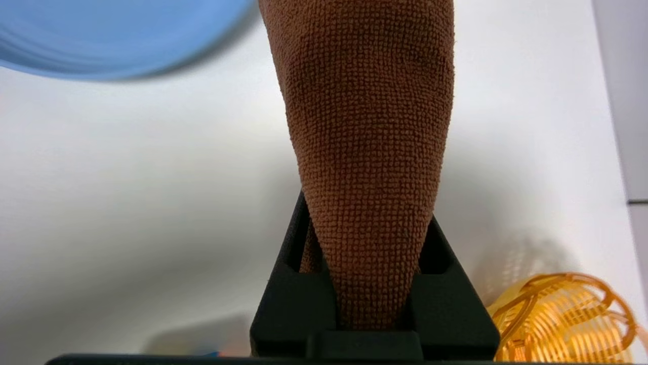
What's the depth of the spot at (x=2, y=129) in this frame?
18.1 centimetres
If I drew a straight line from the spot at (x=596, y=144) to the spot at (x=514, y=309), how long would it be?
18.6 centimetres
Which of the two, the spot at (x=596, y=144) or the spot at (x=526, y=291), is further from the camera?
the spot at (x=596, y=144)
How far does the camera sit from the spot at (x=202, y=121)?
20.9 centimetres
the depth at the spot at (x=159, y=18)?
20.2 centimetres
Work out how far the spot at (x=98, y=82) is from the camera's viewpoint.
19.5 centimetres
